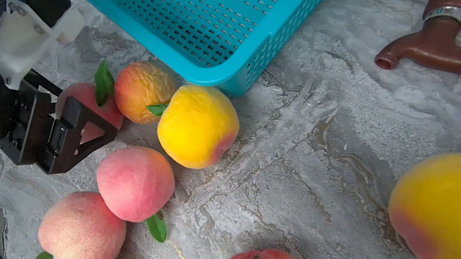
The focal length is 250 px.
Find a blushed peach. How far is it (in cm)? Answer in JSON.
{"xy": [136, 181], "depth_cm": 23.4}
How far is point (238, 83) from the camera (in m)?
0.255
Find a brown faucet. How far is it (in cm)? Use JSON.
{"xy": [429, 47], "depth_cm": 22.9}
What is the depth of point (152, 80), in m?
0.280
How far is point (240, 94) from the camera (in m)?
0.285
